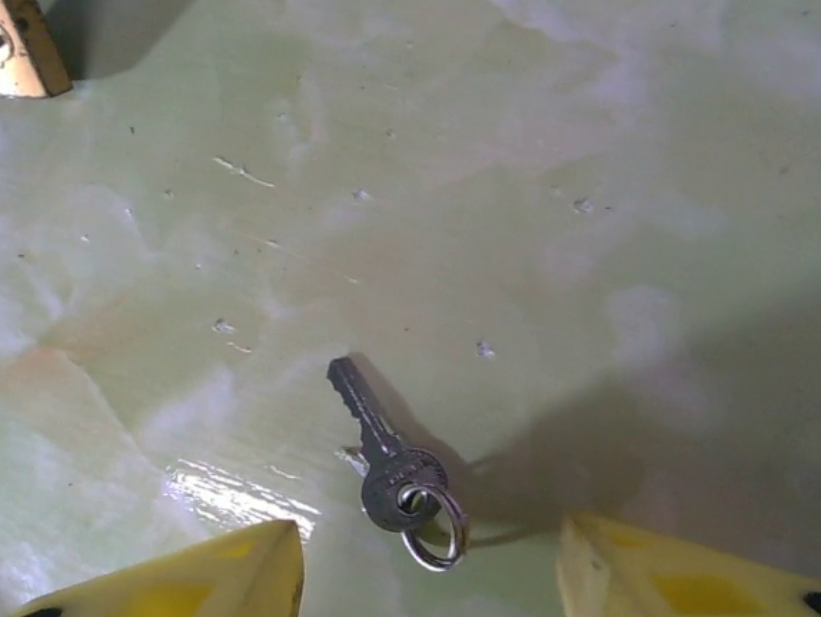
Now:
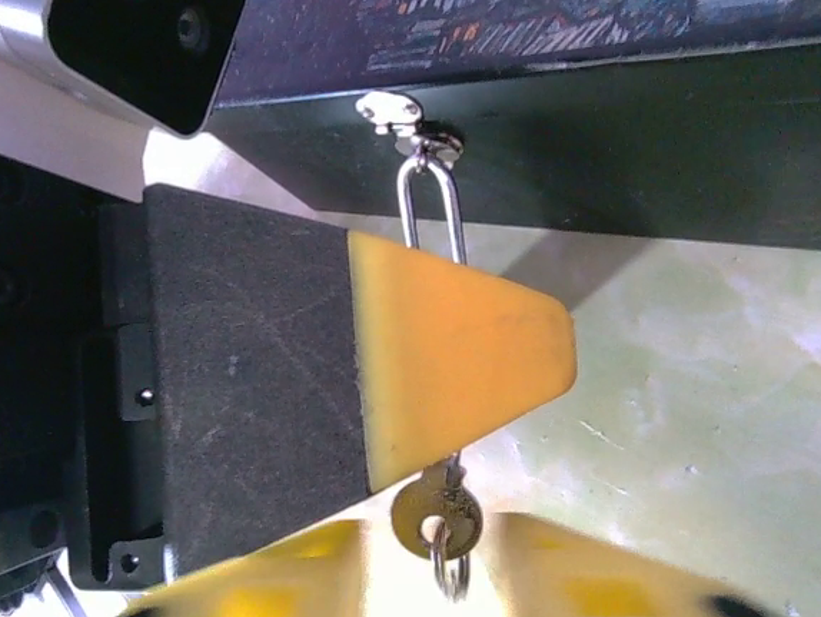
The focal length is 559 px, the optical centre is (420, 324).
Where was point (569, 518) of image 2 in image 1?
[209, 298]
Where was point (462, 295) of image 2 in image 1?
moved
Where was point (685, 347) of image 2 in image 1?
[347, 26]
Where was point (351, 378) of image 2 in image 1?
moved
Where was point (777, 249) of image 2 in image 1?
out of view
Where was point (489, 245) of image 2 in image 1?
out of view
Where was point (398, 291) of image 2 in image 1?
out of view
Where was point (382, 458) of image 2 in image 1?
moved
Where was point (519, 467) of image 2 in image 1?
[137, 242]
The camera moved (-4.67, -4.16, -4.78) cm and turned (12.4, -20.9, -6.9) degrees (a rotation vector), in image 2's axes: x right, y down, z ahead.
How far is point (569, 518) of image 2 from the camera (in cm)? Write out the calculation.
Match in image 1: (209, 298)
Lens distortion: small
With the camera's turn undone = (209, 298) rotated by (-12.4, 20.9, 6.9) degrees = (419, 407)
Parallax in x = 419 - 569 = -150 px
Pixels from centre = 419 - 420 = -1 px
Depth = (focal length · move right - pixels from centre · move ahead) / parallax = (559 · (-4.67) - (-1) · (-4.78)) / (-150) = (-2610.53 - 4.78) / (-150) = -2615.31 / (-150) = 17.4 cm
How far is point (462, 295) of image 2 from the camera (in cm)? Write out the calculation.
Match in image 1: it moved, so can't triangulate
Depth by eye ≈ 7.6 cm
